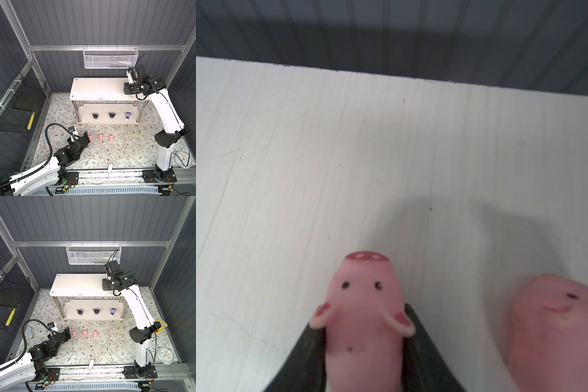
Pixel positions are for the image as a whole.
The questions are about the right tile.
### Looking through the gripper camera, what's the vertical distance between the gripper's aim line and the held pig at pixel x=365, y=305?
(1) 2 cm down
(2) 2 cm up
(2) 2 cm up

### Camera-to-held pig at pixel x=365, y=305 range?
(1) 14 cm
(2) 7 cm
(2) 7 cm

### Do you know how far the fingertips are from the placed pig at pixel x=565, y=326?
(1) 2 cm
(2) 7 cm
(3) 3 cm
(2) 7 cm

